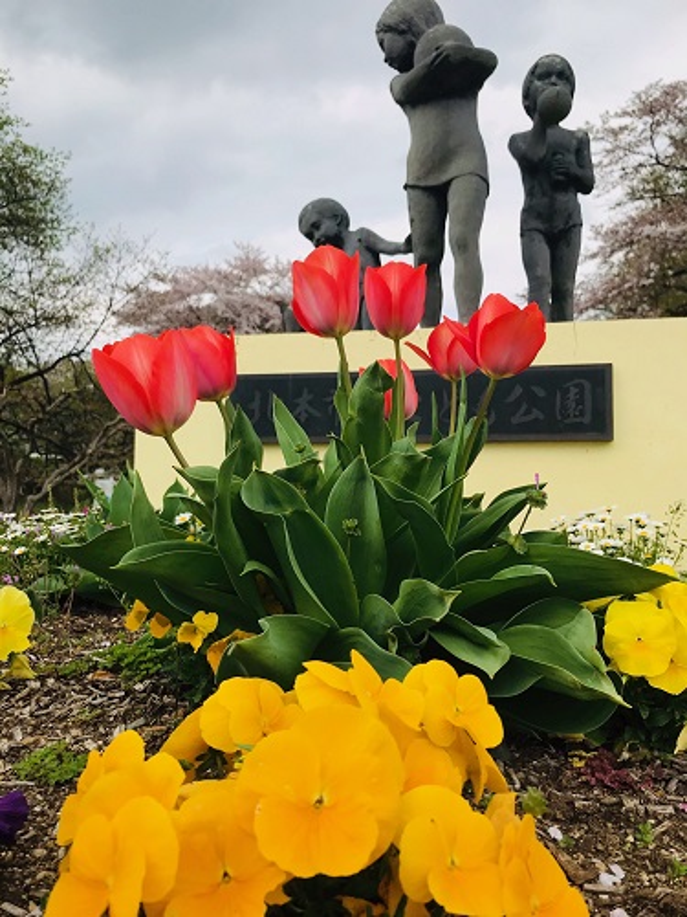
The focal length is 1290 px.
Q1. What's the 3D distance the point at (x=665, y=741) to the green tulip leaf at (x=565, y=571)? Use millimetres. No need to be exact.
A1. 170 mm.

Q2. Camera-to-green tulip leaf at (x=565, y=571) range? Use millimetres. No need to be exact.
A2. 1040 mm.

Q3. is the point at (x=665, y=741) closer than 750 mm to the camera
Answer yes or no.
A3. No.

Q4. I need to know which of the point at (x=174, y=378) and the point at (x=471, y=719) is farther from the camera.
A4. The point at (x=174, y=378).

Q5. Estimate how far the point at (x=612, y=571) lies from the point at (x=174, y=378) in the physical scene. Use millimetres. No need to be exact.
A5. 375 mm.

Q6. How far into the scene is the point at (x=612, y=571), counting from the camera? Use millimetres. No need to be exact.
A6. 1024 mm.

